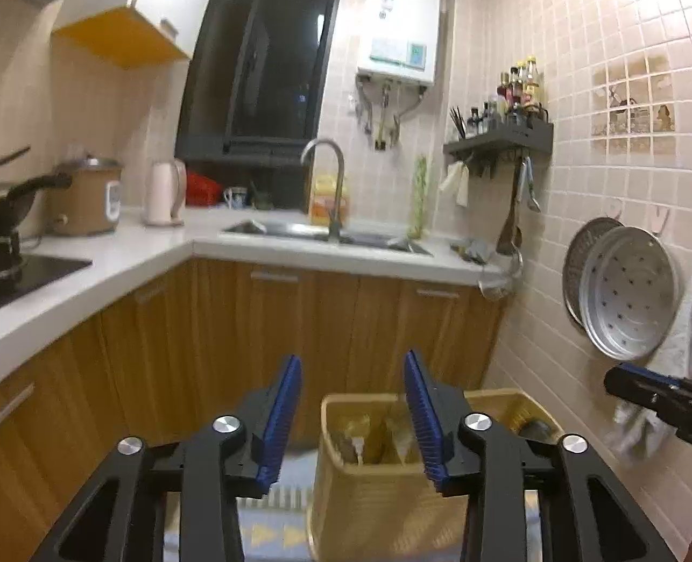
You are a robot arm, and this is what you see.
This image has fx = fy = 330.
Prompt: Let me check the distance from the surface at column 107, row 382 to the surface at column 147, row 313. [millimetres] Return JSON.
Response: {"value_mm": 216}

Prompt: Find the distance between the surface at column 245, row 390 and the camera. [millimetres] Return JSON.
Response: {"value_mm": 1075}

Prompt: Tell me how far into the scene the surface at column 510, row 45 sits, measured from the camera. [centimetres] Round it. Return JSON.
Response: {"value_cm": 96}

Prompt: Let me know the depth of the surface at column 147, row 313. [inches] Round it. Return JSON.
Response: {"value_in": 27}

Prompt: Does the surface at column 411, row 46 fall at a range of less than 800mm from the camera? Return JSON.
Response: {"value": false}

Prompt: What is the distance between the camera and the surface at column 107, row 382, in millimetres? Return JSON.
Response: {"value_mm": 515}

